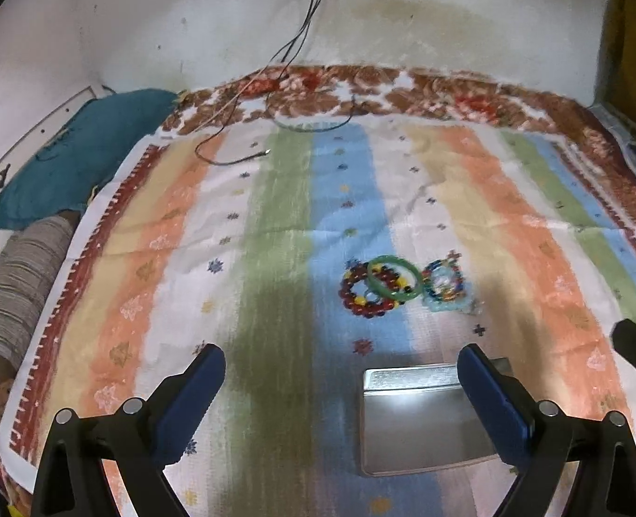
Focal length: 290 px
Operator: how far apart point (x=162, y=128) and point (x=277, y=62)
(in centimetres)
Robot: 42.9 centimeters
Operator: Q: distance between point (x=293, y=446) and point (x=113, y=139)? (in centimetres)
Robot: 81.8 centimeters
Operator: what depth is point (x=576, y=317) at
(in centimetres)
Robot: 28.2 centimeters
Operator: Looking at this photo, what's the depth of point (x=162, y=128)? (in centimetres)
Robot: 72.9 centimeters
Operator: Who's closer to the camera, point (x=113, y=139) or point (x=572, y=295)?
Robot: point (x=572, y=295)
Operator: i need the depth for point (x=437, y=149)
(in centimetres)
Robot: 55.9 centimeters
Operator: What is the depth separation between point (x=293, y=446) and point (x=277, y=62), the farther of the two? (in centimetres)
Robot: 57.2 centimeters
